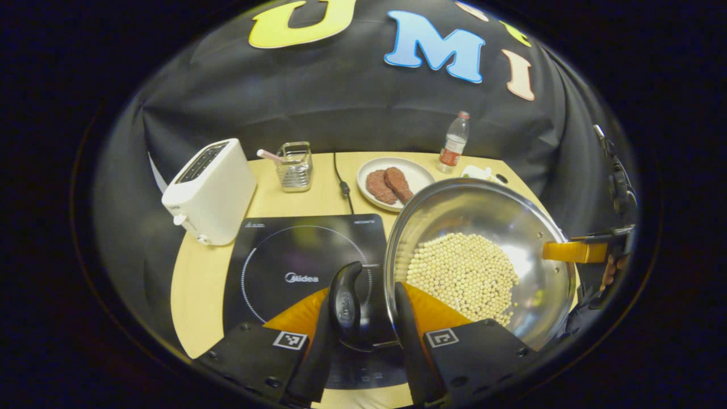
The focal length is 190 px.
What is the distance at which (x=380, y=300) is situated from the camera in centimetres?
20.9

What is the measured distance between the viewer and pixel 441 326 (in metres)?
0.074

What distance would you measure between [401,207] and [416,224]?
0.777 feet

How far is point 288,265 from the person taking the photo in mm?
265

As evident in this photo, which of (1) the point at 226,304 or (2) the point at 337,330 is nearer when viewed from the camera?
(2) the point at 337,330

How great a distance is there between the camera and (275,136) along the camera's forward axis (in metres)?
0.508

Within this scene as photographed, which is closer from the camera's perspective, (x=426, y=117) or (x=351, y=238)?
(x=351, y=238)

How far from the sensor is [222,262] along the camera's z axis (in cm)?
29.8

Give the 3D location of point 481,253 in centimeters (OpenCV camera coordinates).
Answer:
(17.1, 7.8, 21.4)

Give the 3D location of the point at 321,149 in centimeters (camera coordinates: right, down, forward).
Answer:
(-14.2, -22.2, 58.3)

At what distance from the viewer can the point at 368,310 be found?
0.199 meters

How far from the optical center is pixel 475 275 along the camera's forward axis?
0.625 ft

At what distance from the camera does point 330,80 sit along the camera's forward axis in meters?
0.387

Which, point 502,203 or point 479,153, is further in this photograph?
point 479,153

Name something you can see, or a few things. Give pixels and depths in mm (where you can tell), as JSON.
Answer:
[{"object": "black handle", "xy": [347, 303], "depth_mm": 114}, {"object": "black induction cooktop", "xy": [296, 255], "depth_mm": 279}, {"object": "steel pot", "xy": [511, 221], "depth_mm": 213}, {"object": "water bottle", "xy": [455, 142]}, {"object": "white toaster", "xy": [209, 190], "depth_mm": 254}, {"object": "glass holder", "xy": [296, 165]}]

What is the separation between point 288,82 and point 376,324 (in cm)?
63.8

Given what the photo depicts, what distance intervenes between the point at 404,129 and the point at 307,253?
52.3 centimetres

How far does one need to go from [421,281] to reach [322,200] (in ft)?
1.082
